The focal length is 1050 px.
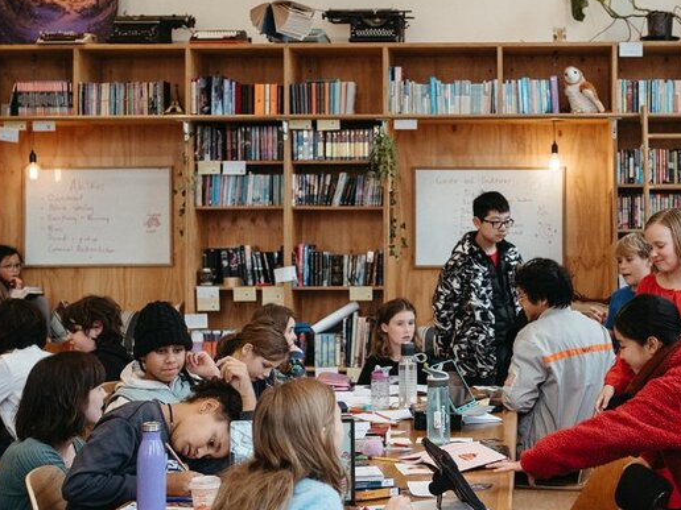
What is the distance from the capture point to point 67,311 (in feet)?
17.0

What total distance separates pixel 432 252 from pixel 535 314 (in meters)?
2.89

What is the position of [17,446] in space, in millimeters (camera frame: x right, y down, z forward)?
(-957, 570, 3164)

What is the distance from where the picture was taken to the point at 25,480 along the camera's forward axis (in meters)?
2.91

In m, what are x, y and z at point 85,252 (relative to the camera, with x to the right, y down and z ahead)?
(-1.81, -0.02, 7.60)

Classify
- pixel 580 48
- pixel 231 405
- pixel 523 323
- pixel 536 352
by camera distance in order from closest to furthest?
1. pixel 231 405
2. pixel 536 352
3. pixel 523 323
4. pixel 580 48

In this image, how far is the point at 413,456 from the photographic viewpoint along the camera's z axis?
3593 millimetres

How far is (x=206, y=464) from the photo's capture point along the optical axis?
11.4 ft

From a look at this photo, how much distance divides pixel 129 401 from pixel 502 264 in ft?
9.16

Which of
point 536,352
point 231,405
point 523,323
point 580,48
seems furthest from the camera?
point 580,48

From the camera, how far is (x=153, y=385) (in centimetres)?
378

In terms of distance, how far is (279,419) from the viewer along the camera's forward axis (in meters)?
2.40

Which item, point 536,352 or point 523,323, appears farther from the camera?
point 523,323

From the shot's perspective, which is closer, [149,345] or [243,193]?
[149,345]

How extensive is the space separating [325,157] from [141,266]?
1.56 m

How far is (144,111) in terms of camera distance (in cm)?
721

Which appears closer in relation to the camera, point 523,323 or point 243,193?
point 523,323

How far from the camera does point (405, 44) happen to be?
6.95 meters

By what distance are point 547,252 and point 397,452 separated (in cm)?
375

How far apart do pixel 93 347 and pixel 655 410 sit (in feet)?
9.72

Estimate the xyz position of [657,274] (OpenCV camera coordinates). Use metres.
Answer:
(1.47, 0.09, 4.79)

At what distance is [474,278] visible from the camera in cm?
558

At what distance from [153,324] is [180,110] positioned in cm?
370
